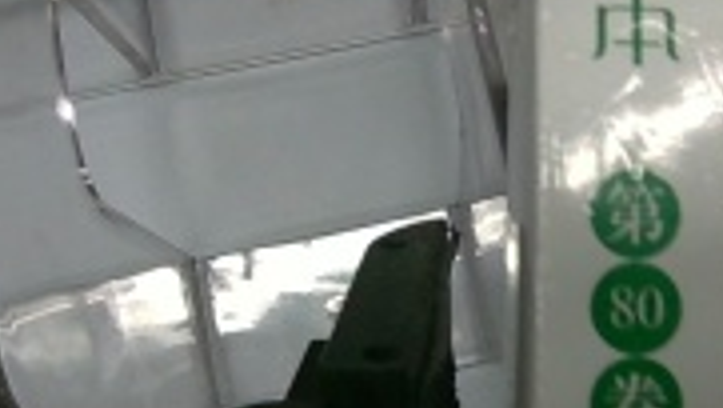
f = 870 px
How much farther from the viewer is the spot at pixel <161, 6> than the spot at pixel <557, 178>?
about 20.5 centimeters

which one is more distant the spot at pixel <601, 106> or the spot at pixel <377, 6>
the spot at pixel <377, 6>

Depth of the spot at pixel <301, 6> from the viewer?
about 26.7 centimeters

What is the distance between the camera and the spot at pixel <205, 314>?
about 25.1 centimeters

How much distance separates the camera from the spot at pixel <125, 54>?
about 24.6 centimeters

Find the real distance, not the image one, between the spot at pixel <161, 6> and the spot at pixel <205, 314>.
about 9.4 centimeters

